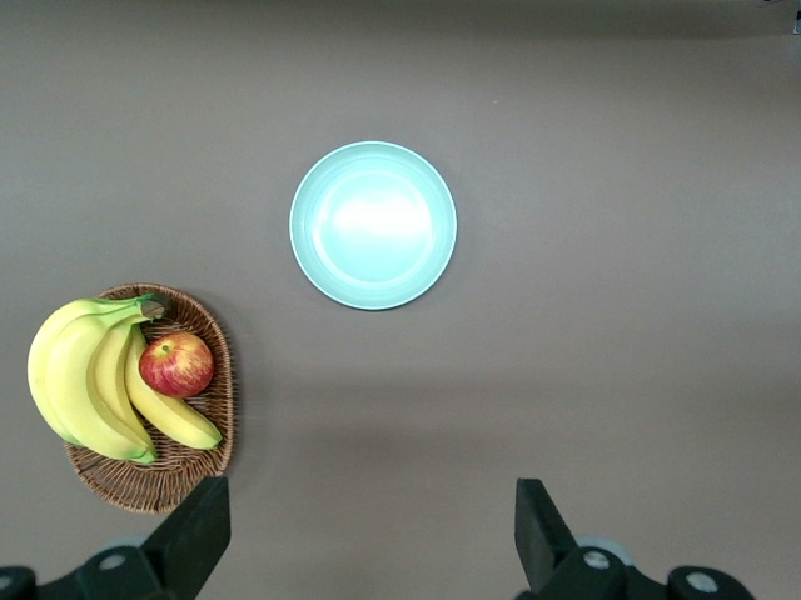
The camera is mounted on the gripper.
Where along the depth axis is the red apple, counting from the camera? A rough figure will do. About 53 cm
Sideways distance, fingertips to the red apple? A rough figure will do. 24 cm to the left
